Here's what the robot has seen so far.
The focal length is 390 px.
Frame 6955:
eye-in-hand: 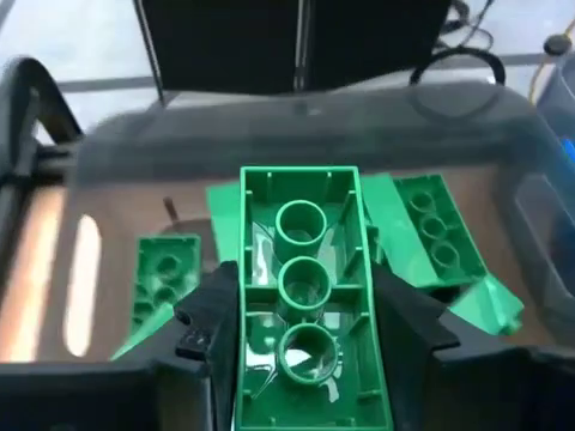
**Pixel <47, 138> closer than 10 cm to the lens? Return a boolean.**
false

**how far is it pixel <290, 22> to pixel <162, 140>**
113.4 cm

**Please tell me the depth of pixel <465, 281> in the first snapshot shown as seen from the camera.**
17.4 cm

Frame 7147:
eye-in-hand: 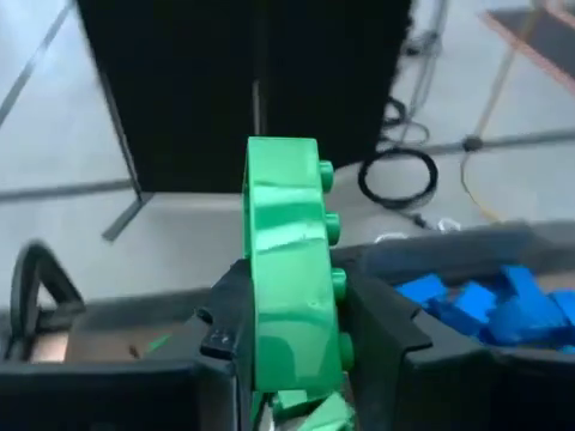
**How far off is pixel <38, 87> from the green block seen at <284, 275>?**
269.5 cm

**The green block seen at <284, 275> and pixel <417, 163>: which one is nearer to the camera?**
the green block seen at <284, 275>

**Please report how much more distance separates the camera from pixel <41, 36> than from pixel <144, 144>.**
125.6 cm

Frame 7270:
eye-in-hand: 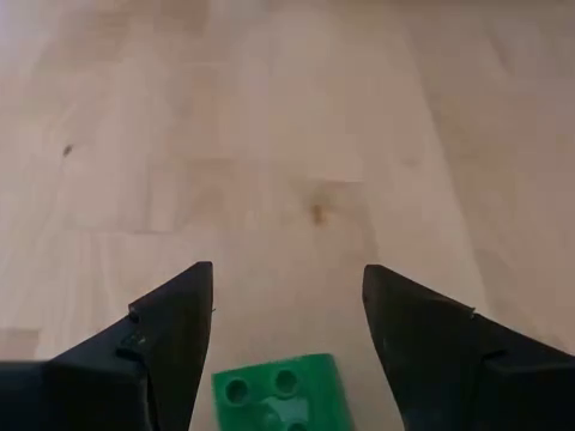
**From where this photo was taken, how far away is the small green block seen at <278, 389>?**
12.3 cm

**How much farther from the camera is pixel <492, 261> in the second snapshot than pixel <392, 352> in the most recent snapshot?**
26.4 cm

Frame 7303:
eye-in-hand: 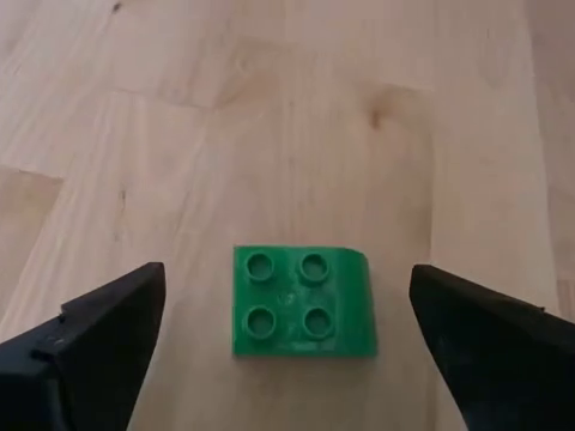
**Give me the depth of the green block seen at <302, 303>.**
11.7 cm

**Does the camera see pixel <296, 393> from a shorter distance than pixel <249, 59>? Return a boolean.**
true

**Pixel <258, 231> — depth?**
14.0 cm

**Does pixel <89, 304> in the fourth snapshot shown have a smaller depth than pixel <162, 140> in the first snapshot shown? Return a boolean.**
true

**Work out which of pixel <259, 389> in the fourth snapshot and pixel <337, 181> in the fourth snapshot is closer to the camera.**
pixel <259, 389> in the fourth snapshot

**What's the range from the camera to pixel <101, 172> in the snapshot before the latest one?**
18.3 cm

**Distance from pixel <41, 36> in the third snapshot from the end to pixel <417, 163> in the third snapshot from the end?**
273.6 cm

